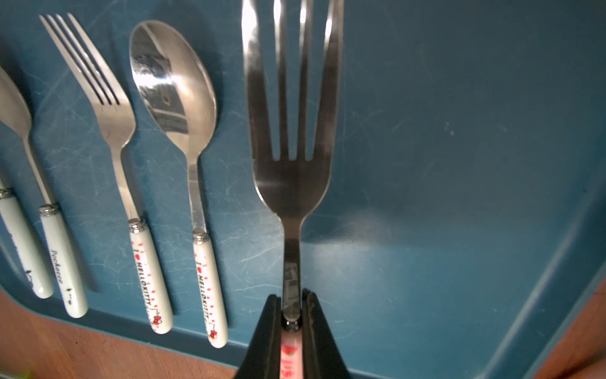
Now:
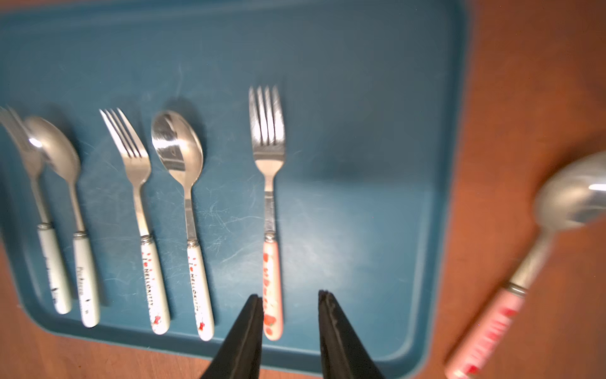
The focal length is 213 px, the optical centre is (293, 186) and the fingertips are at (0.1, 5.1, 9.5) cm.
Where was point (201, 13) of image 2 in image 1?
out of view
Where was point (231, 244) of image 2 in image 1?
[254, 241]
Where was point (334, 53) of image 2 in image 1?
out of view
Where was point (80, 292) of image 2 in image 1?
[59, 280]
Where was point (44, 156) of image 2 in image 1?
out of view
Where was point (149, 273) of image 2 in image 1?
[143, 267]
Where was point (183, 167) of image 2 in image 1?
[185, 127]
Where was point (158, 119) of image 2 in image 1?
[137, 34]
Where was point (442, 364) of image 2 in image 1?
out of view
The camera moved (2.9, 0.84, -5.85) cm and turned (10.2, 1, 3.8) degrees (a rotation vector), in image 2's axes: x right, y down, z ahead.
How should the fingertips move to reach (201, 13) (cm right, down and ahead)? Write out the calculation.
Match in image 1: out of view, so can't triangulate
Depth ≈ 14.8 cm
Right of the camera ≈ -6.4 cm
Down from the camera ≈ -11.2 cm
From the fingertips = (right, down, depth) - fingertips = (-6.4, -11.2, 14.8) - (0.1, 5.1, 9.5) = (-6.5, -16.3, 5.3) cm
Is that point where the fingertips would close? no
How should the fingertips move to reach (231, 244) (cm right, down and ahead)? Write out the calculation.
Match in image 1: (254, 241)
Lens distortion: small
Without the rotation = (254, 241) rotated by (-10.2, -1, -3.8) degrees = (253, 287)
Parallax in y = 287 - 244 = 43 px
Pixels from centre = 287 - 186 = 101 px
Depth = (focal length · move down - pixels from centre · move ahead) / parallax = (213 · 0.84 - 101 · (-5.85)) / 43 = (178.92 - (-590.85)) / 43 = 769.77 / 43 = 17.9 cm
Right of the camera ≈ -5.2 cm
Down from the camera ≈ 4.6 cm
From the fingertips = (right, down, depth) - fingertips = (-5.2, 4.6, 17.9) - (0.1, 5.1, 9.5) = (-5.3, -0.5, 8.4) cm
Is that point where the fingertips would close? no
